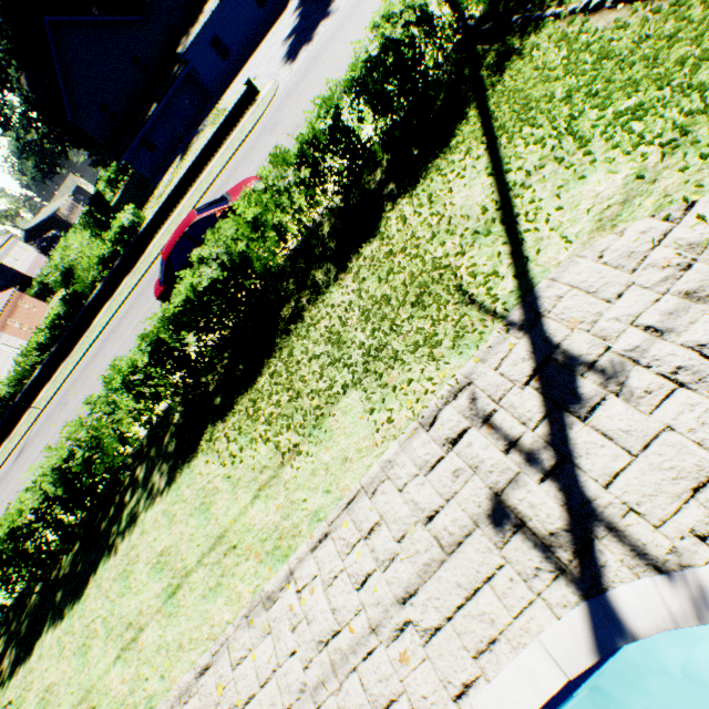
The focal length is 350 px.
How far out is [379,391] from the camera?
5.27 metres

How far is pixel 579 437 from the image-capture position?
136 inches

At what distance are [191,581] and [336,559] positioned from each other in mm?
3230

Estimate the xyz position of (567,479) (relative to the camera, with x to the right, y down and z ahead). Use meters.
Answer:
(2.03, 1.18, 3.37)

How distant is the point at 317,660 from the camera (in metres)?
4.10

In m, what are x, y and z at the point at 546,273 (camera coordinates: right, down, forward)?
(2.40, -1.02, 4.43)

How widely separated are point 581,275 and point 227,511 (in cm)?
646

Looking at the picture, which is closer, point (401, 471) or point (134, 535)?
point (401, 471)

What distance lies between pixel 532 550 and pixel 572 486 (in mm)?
696

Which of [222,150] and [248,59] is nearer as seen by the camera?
[222,150]

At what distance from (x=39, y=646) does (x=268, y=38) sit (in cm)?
3647

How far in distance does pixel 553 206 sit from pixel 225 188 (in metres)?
14.9

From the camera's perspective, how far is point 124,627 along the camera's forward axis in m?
6.62

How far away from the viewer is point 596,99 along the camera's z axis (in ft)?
16.5

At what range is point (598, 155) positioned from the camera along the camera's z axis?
4.69m

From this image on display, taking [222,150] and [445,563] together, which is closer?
[445,563]

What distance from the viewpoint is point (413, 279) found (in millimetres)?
5805

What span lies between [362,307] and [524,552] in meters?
4.29

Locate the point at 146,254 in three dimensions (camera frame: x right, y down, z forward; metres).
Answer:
(-11.68, -5.64, 19.94)

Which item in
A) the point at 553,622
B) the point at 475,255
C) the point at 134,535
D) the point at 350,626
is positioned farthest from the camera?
the point at 134,535

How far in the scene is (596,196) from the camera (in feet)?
14.6

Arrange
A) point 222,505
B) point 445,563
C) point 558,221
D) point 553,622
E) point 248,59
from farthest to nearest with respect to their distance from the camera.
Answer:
point 248,59 → point 222,505 → point 558,221 → point 445,563 → point 553,622

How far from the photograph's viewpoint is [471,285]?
5.07 meters
